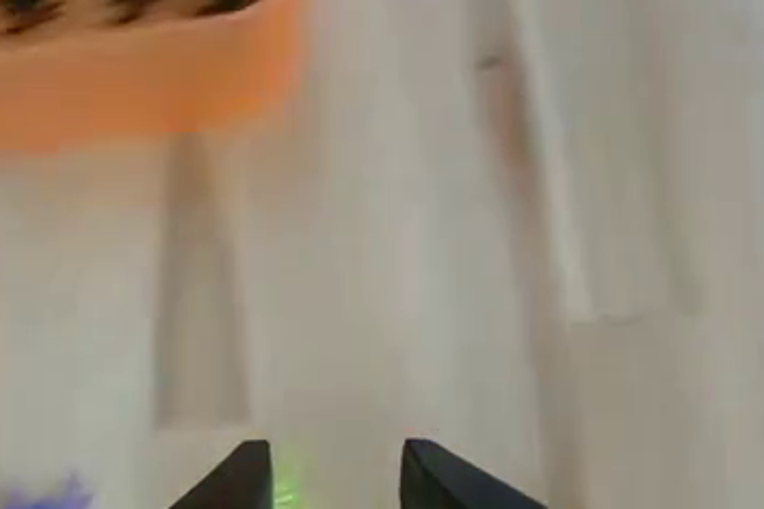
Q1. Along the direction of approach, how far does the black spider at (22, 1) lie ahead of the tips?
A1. 0.161m

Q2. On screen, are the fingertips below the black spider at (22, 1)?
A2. Yes

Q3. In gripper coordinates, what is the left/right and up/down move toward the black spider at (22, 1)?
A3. Left by 0.097m, up by 0.082m

